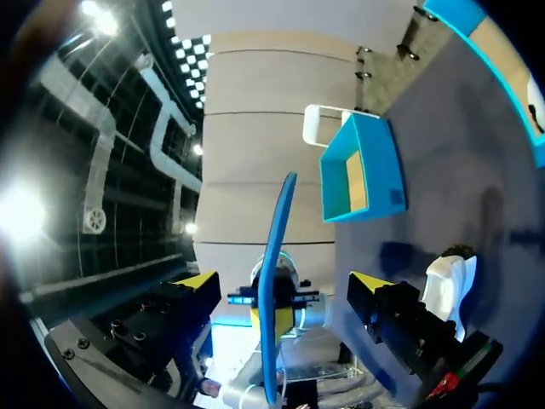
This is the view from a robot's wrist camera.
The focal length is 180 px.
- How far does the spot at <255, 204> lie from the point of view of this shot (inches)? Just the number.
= 73.3
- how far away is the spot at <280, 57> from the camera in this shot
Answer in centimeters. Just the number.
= 151.6
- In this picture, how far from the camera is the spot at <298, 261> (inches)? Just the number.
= 69.6
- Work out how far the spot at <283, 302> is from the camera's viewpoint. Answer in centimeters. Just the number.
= 21.3
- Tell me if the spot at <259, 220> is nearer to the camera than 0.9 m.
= No
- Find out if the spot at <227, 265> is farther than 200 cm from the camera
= No
